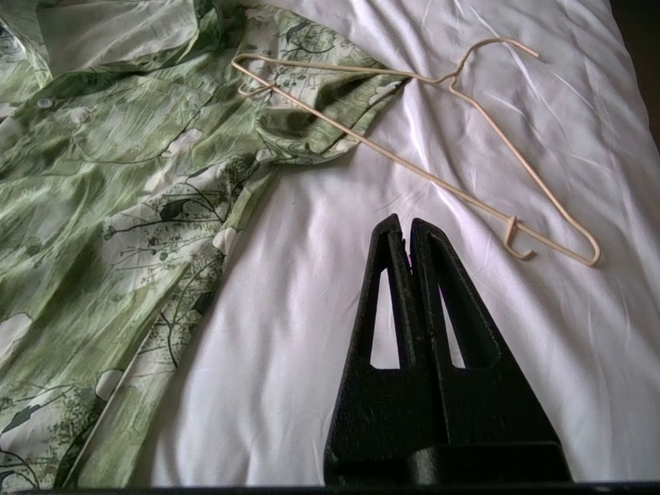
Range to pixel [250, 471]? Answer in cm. 27.7 centimeters
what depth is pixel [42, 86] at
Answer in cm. 46.7 centimeters
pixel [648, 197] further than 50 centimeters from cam nope
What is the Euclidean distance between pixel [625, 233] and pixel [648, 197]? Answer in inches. 2.2 inches
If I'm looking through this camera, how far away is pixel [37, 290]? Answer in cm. 34.7 centimeters
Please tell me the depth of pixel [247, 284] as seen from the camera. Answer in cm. 34.2 centimeters
